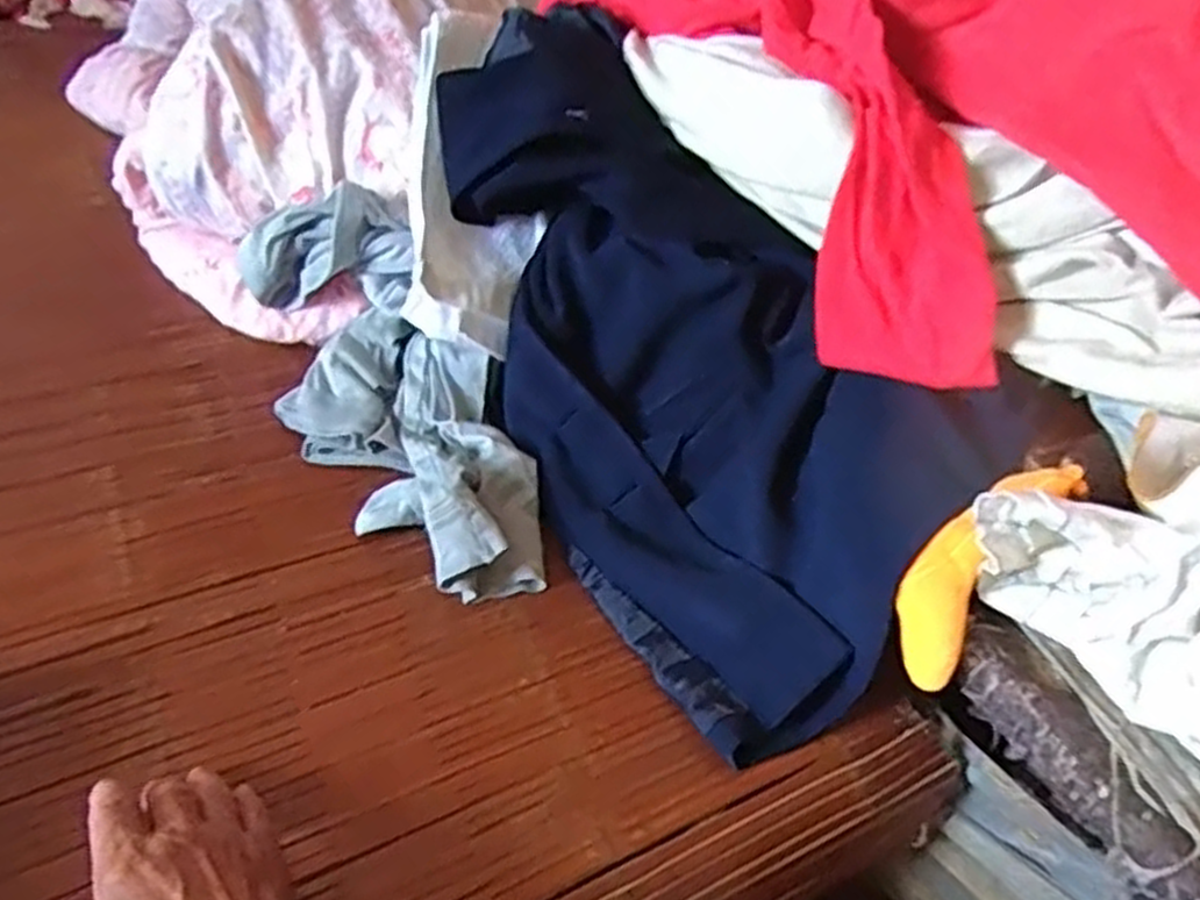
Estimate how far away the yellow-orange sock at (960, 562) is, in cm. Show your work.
Edges: (1076, 463), (913, 686)
Physical span ≈ 14.9 cm
Apparent span = √((1076 - 913)² + (686 - 463)²) = 276 px
Focal length ≈ 900 px
Distance from the camera = focal length × physical span / apparent span = 900 × 14.9 / 276 = 48.6 cm
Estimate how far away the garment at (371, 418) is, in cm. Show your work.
Edges: (279, 210), (508, 597)
Physical span ≈ 32.9 cm
Apparent span = √((508 - 279)² + (597 - 210)²) = 450 px
Distance from the camera = focal length × physical span / apparent span = 900 × 32.9 / 450 = 65.8 cm
